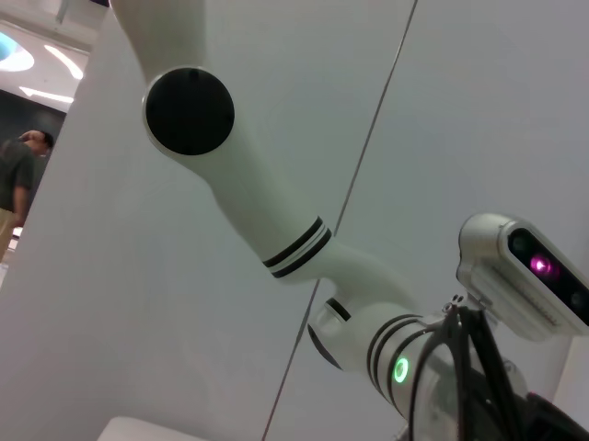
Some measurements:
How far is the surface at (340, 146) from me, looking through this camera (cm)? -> I'd say 79.7 centimetres.
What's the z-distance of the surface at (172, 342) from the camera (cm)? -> Approximately 76.1 centimetres.
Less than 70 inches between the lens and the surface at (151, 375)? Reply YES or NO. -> YES.
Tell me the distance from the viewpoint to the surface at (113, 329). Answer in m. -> Approximately 0.745 metres.
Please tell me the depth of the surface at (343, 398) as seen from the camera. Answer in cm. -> That's 80.7 centimetres.
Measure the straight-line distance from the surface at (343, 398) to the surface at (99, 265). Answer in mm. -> I get 388 millimetres.
